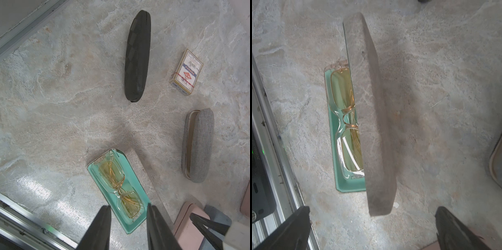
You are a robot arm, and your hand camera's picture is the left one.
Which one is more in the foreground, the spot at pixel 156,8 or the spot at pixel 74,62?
spot at pixel 74,62
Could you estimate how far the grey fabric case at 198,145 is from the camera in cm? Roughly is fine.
30
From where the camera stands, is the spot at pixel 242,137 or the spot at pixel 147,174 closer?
spot at pixel 147,174
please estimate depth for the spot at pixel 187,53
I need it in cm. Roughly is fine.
34
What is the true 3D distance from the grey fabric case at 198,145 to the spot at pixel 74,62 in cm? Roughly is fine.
31
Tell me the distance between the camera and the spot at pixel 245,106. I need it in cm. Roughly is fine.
42
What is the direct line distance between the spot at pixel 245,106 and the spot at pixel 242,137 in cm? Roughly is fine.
9
